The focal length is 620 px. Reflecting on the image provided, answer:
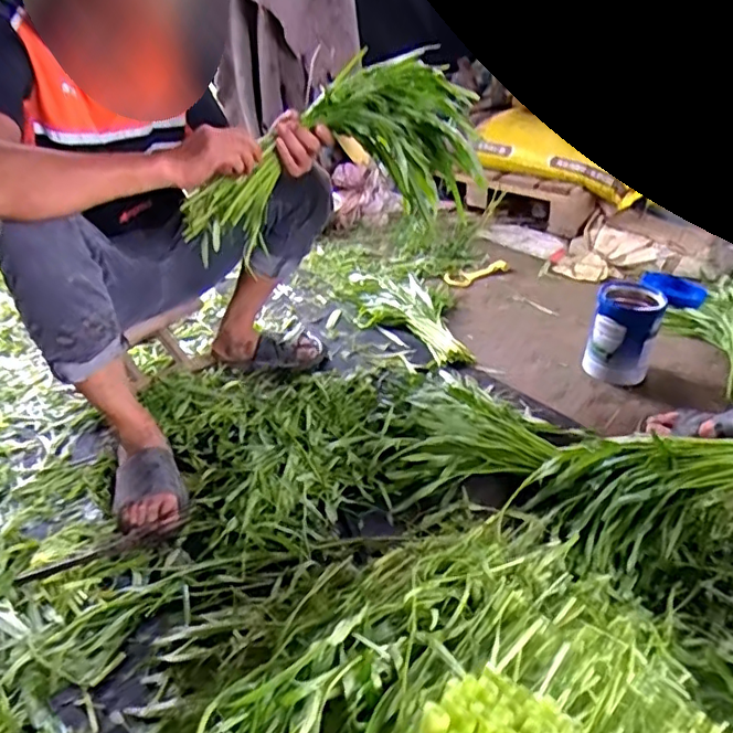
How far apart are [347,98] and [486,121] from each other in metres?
1.554

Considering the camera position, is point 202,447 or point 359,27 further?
point 359,27

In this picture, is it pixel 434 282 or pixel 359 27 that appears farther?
pixel 359 27

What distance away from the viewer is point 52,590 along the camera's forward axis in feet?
3.078

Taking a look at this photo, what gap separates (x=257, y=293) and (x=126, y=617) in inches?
29.09

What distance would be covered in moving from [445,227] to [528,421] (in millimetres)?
1149

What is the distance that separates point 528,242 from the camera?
206.0cm

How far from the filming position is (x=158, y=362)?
4.825ft

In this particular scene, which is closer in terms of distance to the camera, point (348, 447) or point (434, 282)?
point (348, 447)

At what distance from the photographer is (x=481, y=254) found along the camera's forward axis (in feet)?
6.576

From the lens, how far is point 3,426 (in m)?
1.296

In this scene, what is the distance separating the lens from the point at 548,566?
84.0 centimetres

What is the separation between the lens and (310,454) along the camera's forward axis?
117.6 centimetres

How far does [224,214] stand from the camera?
3.443ft

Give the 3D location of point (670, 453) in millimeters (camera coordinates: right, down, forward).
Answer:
(455, 130, 926)

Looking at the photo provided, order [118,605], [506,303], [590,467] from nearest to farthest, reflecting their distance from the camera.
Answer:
[118,605]
[590,467]
[506,303]

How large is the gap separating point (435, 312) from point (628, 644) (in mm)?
970

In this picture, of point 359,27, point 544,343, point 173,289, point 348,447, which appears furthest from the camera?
point 359,27

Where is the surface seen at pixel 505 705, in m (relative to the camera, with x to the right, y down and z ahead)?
(0.038, 0.093, 0.170)

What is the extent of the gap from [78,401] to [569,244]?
1497 mm

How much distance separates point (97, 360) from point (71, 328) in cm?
8.6

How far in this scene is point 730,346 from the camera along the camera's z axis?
140.9 centimetres

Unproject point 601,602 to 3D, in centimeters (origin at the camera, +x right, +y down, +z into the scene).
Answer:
(31.2, 31.3, 82.2)
